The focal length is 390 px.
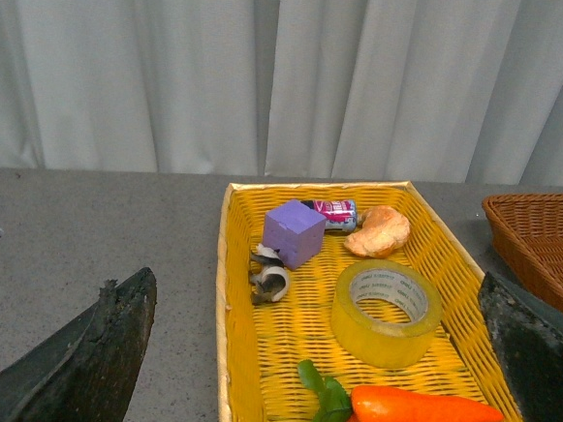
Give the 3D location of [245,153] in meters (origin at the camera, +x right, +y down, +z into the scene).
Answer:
(-0.064, -0.103, 0.693)

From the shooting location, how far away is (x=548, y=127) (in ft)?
2.33

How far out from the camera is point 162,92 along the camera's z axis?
64.3 centimetres

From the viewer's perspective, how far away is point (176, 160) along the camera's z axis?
0.71 m

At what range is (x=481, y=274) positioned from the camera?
418 mm

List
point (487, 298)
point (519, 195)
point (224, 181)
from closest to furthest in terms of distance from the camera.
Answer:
point (487, 298), point (519, 195), point (224, 181)

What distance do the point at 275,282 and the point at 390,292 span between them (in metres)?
0.14

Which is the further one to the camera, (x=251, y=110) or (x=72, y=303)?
(x=251, y=110)

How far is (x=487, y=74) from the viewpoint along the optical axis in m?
0.64

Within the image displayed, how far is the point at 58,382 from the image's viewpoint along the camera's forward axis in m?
0.06

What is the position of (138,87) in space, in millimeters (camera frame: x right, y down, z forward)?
(-231, -199, 619)

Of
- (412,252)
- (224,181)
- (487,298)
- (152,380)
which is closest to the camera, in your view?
(487,298)

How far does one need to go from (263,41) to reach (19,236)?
45.9 cm

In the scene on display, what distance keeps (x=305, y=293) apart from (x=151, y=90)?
16.70 inches

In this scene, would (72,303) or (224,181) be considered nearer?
(72,303)

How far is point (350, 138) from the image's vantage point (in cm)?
67.8

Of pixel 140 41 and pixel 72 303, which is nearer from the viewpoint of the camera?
pixel 72 303

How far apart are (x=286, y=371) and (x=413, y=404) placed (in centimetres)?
11.8

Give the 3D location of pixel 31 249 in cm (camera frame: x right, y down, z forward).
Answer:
(-33.7, 5.2, 51.4)

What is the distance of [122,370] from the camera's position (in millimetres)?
82

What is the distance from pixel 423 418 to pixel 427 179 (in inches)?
20.02

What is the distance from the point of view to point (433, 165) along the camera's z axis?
0.72 m

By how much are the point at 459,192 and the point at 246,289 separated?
47.3cm
